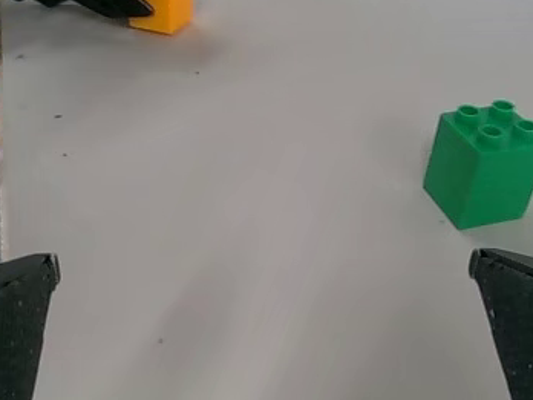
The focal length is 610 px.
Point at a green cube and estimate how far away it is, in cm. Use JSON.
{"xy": [487, 157], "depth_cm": 22.3}
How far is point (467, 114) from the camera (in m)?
0.235
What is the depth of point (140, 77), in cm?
34.5
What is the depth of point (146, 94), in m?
0.331
